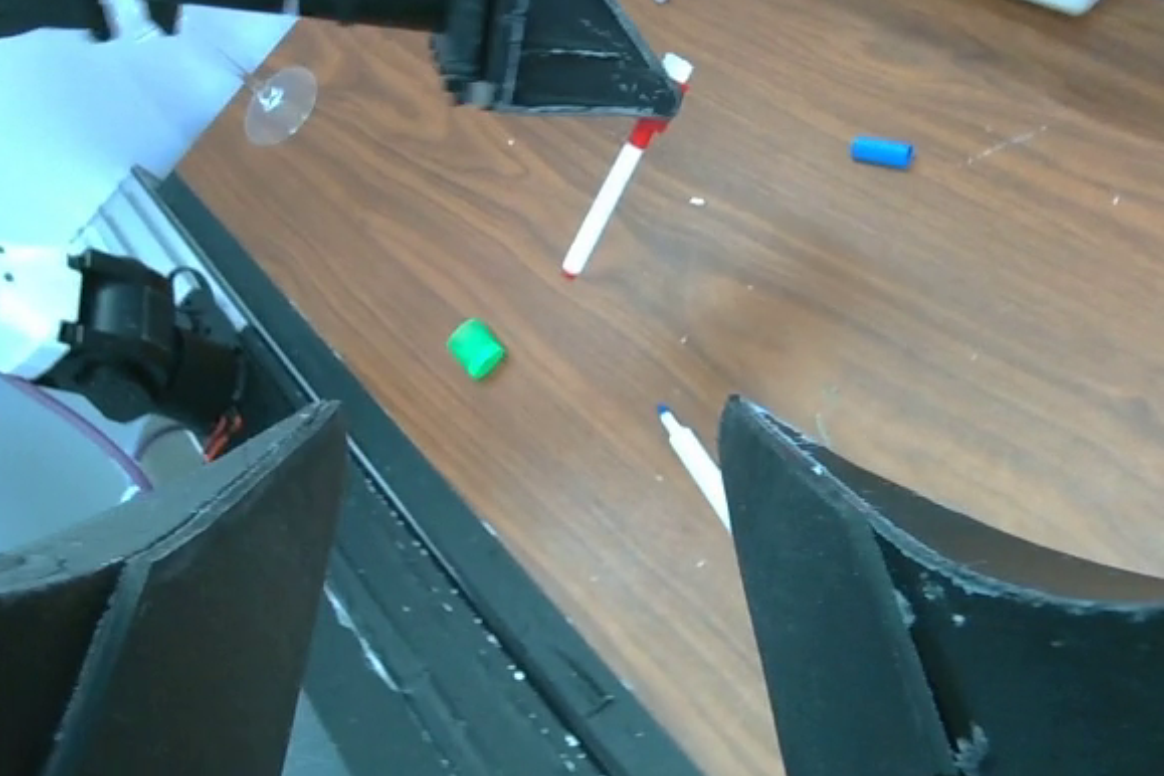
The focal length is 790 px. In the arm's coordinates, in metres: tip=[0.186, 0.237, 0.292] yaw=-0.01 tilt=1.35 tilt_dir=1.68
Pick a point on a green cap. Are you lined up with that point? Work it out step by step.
Green cap: at (477, 350)
Going straight down, the gripper lands at: (795, 586)
Offset right in the image ≈ -0.168 m
Offset up in the image ≈ 0.146 m
Image right, in the arm's axes = (cos(yaw), sin(yaw)) = (cos(-0.01), sin(-0.01)) = (1.000, -0.010)
Image up, in the arm's axes = (-sin(yaw), cos(yaw)) = (0.010, 1.000)
Move = offset right · image right + offset up · image up = -0.168 · (1.000, -0.010) + 0.146 · (0.010, 1.000) = (-0.167, 0.148) m
Goal = tip + move = (0.186, 0.237) + (-0.167, 0.148) = (0.019, 0.385) m
Length of the move = √((-0.167)² + 0.148²) = 0.223 m
Lined up (within 0.02 m)? 0.223 ≥ 0.02, so no
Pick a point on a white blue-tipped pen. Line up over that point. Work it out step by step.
White blue-tipped pen: at (688, 449)
Going straight down, the gripper lands at: (795, 586)
Offset right in the image ≈ -0.046 m
Offset up in the image ≈ 0.072 m
Image right, in the arm's axes = (cos(yaw), sin(yaw)) = (cos(-0.01), sin(-0.01)) = (1.000, -0.010)
Image up, in the arm's axes = (-sin(yaw), cos(yaw)) = (0.010, 1.000)
Move = offset right · image right + offset up · image up = -0.046 · (1.000, -0.010) + 0.072 · (0.010, 1.000) = (-0.045, 0.072) m
Goal = tip + move = (0.186, 0.237) + (-0.045, 0.072) = (0.141, 0.309) m
Length of the move = √((-0.045)² + 0.072²) = 0.085 m
Lined up before moving (within 0.02 m)? 0.085 ≥ 0.02, so no
